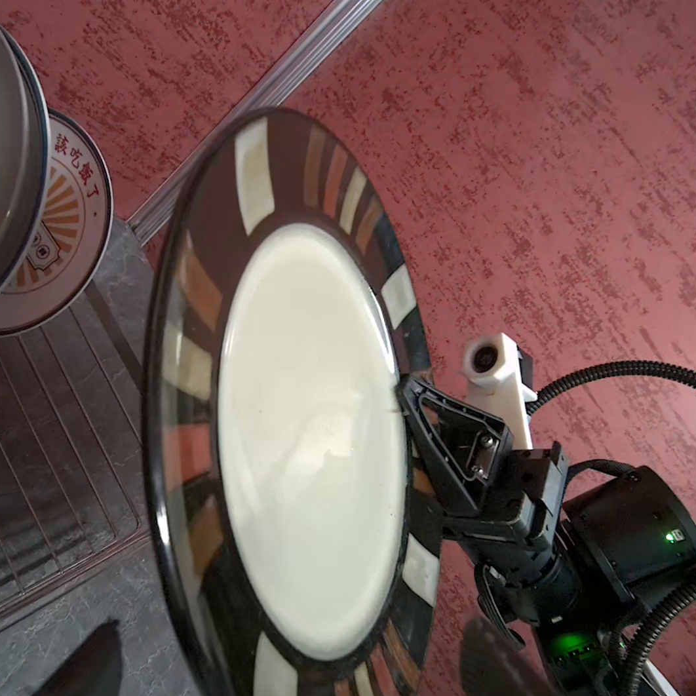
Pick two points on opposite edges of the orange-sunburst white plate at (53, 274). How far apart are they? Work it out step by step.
True span ≈ 15.5 cm
Opposite edges: (12, 334), (92, 141)
Apparent span = √((92 − 12)² + (334 − 141)²) = 209 px
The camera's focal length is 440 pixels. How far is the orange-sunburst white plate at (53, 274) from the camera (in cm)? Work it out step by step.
Distance from the camera = focal length × true span ÷ apparent span = 440 × 15.5 ÷ 209 = 32.6 cm
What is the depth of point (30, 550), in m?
0.33
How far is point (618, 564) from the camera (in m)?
0.27
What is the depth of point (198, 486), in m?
0.10
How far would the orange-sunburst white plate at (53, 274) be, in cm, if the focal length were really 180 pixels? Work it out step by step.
Distance from the camera = focal length × true span ÷ apparent span = 180 × 15.5 ÷ 209 = 13.3 cm
